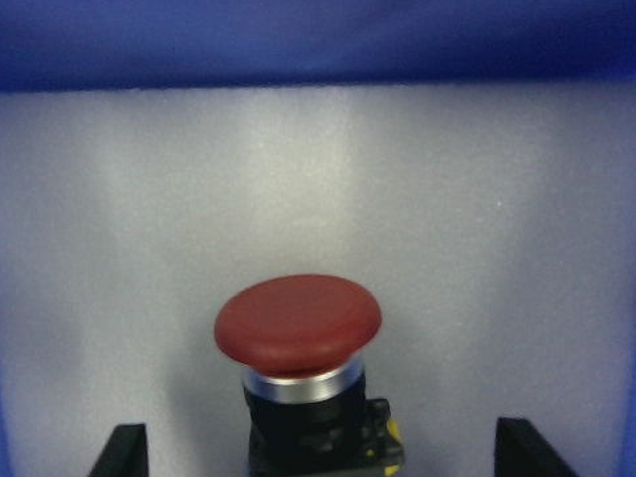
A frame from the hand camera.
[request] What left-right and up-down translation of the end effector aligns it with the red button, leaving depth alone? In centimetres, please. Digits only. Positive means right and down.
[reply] -0.6, -3.6
